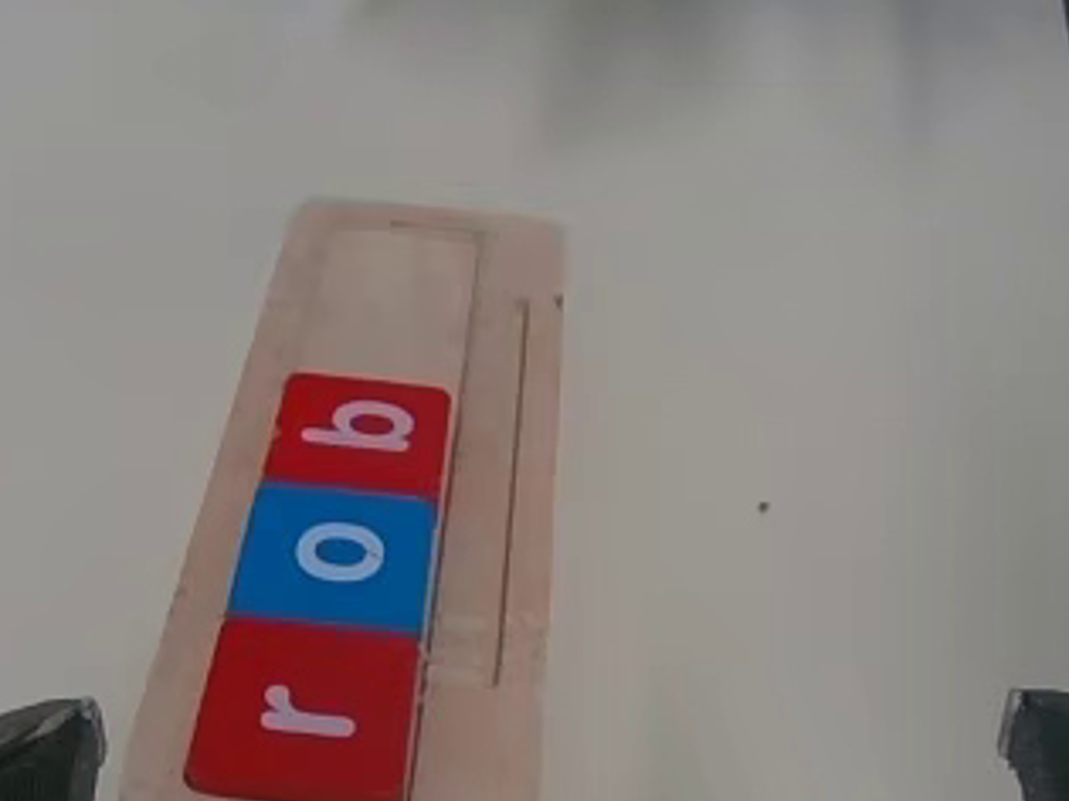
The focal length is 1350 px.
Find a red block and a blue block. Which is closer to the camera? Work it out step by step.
Red block: at (303, 721), depth ~ 21.5 cm
Blue block: at (334, 558), depth ~ 23.7 cm
Depths: 21.5 < 23.7
Closer to the camera: red block
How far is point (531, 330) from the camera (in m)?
0.307
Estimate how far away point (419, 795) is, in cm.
21.5
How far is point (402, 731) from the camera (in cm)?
21.5
